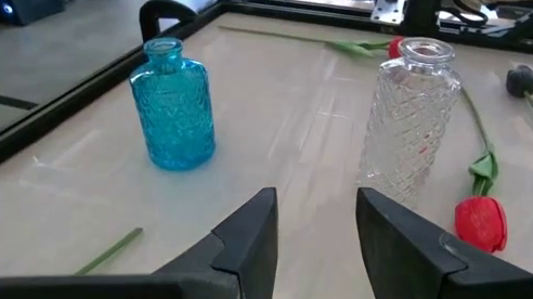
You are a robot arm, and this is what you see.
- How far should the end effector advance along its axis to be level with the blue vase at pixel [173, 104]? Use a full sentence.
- In the pointing direction, the distance still to close between the jaws and the blue vase at pixel [173, 104] is 7.2 in.
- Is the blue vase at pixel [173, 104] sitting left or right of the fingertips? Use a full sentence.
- In the photo, the blue vase at pixel [173, 104] is found to the left of the gripper.
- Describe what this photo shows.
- A blue textured glass bottle and a taller clear one stand on a pale, shiny surface with a black frame around its edge. Red artificial-looking flowers with green stems lie near the clear bottle, with a dark bud-like object at the right edge and a bit of green stem at the lower left. Two black gripper fingers reach in from the bottom.
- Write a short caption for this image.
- Gripper facing two glass vases and loose flowers
